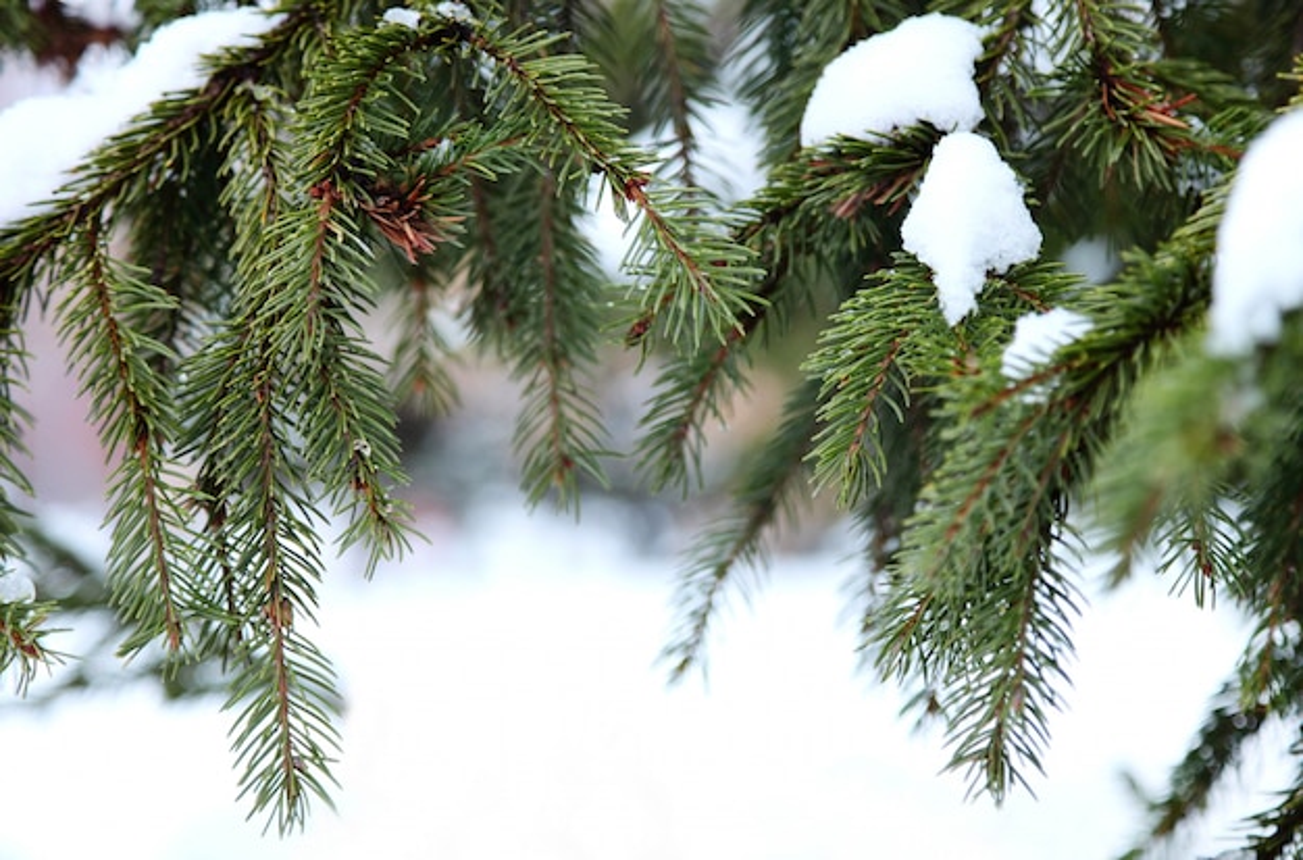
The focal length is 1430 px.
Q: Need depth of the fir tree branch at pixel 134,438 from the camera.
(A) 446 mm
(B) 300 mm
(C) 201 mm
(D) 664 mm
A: A
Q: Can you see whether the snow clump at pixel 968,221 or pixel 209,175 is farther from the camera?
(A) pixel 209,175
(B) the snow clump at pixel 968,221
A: A
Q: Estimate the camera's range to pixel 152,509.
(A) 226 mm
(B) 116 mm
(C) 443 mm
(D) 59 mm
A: C
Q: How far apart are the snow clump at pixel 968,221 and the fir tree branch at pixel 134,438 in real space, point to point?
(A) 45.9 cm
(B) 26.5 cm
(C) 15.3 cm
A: B
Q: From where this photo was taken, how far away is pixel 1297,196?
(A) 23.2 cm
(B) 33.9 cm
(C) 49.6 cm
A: B
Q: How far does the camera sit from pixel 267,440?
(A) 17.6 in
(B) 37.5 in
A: A
